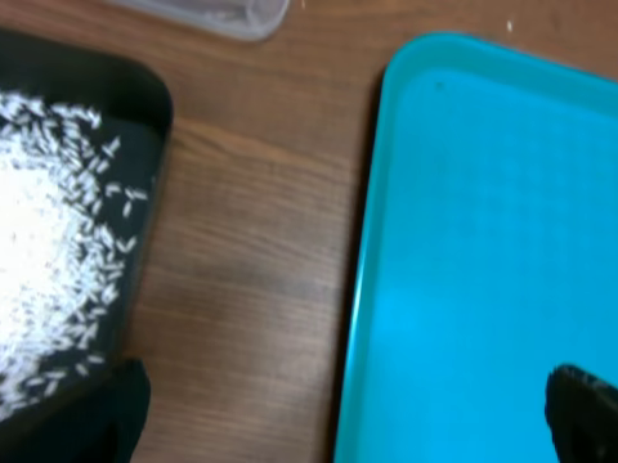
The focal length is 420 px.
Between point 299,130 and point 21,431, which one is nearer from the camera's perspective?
point 21,431

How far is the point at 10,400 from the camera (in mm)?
182

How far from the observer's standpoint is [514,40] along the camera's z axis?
0.271 meters

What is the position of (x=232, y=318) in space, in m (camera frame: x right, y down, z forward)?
(-0.036, 0.041, 0.204)

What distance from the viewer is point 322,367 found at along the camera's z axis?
20.4 cm

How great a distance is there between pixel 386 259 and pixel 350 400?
0.072 meters

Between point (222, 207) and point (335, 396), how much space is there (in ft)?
0.357

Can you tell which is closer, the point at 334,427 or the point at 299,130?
the point at 334,427

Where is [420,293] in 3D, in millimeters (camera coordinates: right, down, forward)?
(59, 33, 217)

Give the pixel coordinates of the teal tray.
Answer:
(555, 219)

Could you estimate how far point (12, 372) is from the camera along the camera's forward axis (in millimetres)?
184

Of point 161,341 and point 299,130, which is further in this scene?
point 299,130

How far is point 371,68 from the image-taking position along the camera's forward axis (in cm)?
24.8

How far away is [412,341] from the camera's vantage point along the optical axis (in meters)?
0.210

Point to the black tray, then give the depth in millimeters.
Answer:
(149, 117), 213 millimeters

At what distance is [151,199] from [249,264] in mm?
54

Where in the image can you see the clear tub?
(222, 14)

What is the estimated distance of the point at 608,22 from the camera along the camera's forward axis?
29.0 centimetres

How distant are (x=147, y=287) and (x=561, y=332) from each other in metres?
0.221

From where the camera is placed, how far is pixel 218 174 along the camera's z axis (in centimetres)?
22.0
